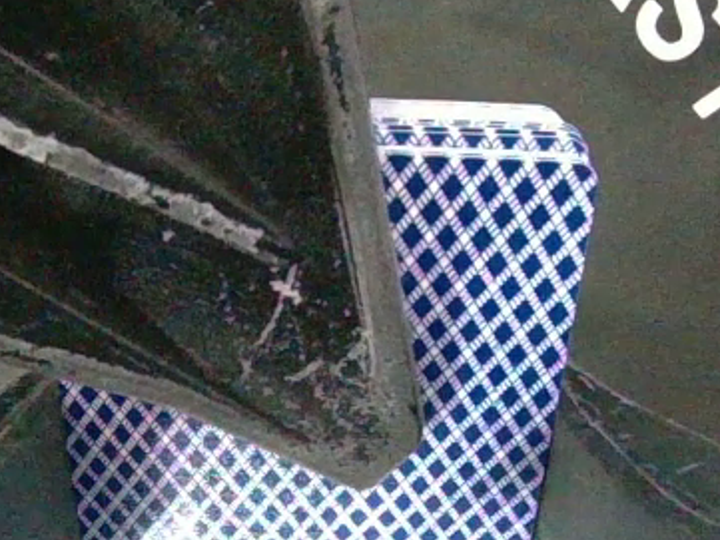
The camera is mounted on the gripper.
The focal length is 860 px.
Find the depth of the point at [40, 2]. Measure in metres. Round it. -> 0.07 m
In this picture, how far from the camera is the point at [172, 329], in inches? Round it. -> 3 in
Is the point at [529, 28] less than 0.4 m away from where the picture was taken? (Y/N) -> Y
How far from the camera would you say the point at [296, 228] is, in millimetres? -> 79 mm
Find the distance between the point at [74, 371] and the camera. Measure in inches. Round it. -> 3 in
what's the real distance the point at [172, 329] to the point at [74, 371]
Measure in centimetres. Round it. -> 1 cm
